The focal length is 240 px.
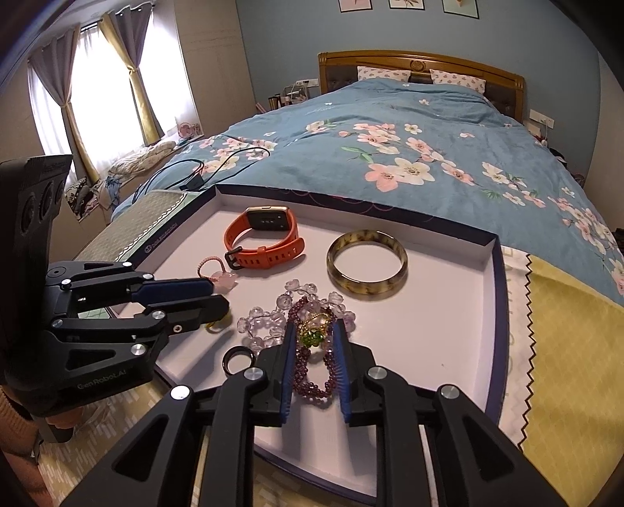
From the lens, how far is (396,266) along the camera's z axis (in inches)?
6.96

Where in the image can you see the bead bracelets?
(296, 320)

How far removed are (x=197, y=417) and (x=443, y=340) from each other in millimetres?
140

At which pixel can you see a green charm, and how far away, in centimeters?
(311, 338), 13.8 centimeters

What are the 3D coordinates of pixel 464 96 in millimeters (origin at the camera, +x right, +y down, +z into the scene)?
(1013, -1160, 1041)

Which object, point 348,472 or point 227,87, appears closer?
point 348,472

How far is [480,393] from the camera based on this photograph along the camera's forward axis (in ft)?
0.322

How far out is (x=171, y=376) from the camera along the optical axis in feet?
0.441

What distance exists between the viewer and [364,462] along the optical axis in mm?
91

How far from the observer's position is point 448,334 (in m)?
0.134

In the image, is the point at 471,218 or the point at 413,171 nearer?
the point at 471,218

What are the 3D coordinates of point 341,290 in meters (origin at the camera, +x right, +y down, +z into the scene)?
(0.020, 0.014, 0.169)

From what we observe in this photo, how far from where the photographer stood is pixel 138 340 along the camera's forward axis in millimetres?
89

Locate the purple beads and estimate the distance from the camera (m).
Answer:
(312, 384), 0.124 m

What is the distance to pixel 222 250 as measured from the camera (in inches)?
8.59

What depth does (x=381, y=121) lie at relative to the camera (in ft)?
2.062

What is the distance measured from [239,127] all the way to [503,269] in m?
1.242

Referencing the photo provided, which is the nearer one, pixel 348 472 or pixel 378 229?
pixel 348 472

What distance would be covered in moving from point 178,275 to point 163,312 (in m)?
0.108

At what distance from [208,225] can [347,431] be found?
0.244 meters
